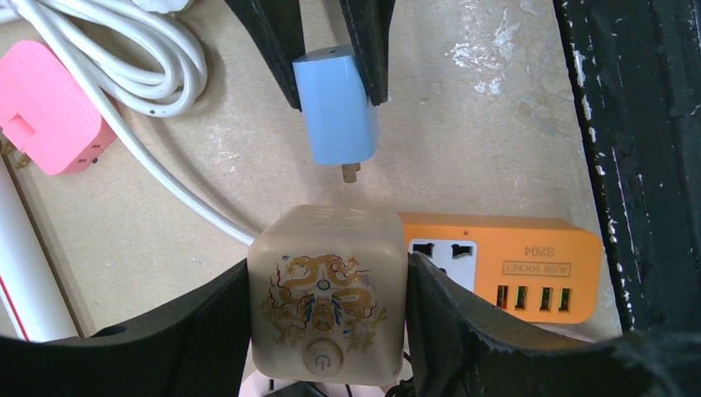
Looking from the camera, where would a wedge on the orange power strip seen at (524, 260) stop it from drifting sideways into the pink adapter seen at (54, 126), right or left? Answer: left
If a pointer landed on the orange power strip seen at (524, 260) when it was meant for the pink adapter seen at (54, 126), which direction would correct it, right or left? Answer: left
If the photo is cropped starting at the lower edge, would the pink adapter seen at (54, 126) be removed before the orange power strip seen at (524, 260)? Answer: no
